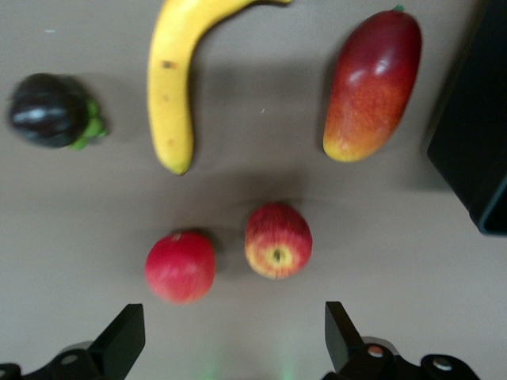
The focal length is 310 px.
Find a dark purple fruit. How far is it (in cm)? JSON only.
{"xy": [47, 111], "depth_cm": 24.5}
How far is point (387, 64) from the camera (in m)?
0.214
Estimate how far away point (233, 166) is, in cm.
32.0
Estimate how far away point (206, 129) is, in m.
0.301
